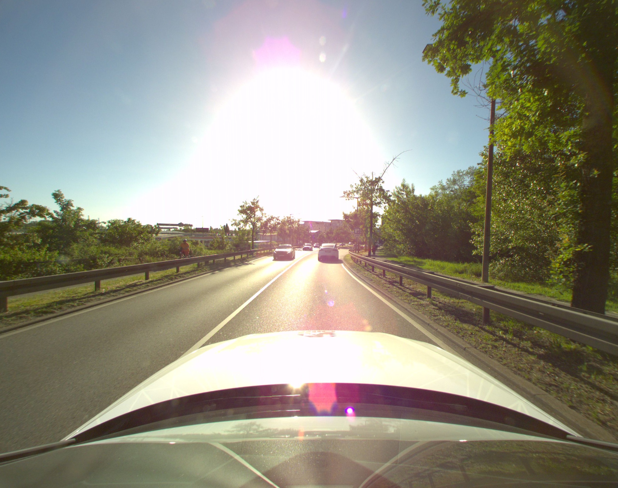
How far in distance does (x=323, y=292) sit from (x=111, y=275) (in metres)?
6.29

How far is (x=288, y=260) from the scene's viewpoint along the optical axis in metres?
21.3

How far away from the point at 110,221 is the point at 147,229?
6.32 ft

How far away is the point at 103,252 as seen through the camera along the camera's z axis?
38.3 feet

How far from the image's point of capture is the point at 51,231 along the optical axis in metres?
12.0

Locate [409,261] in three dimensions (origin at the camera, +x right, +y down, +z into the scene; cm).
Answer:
(787, 151, 1898)

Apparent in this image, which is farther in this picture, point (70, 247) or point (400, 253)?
point (400, 253)

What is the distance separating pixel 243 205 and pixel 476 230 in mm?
20854

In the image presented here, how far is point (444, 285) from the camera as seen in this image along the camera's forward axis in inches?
191

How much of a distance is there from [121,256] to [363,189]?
14048 mm

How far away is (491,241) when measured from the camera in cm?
994

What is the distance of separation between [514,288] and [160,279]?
12.4 meters

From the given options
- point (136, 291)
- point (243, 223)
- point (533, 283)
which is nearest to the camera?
point (136, 291)

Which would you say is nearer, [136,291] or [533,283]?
[136,291]

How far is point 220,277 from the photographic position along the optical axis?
10688 millimetres

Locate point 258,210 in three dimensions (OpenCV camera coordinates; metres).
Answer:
(-6.96, -3.99, 29.34)

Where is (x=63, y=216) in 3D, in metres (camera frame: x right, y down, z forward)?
(-13.80, -1.39, 12.76)

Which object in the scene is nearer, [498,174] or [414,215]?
[498,174]

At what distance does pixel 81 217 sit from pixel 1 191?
3257 millimetres

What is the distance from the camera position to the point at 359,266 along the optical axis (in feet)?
47.9

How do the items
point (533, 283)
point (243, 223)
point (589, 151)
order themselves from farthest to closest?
point (243, 223) > point (533, 283) > point (589, 151)

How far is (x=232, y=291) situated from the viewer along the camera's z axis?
7.62 m

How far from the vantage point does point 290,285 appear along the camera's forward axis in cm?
864
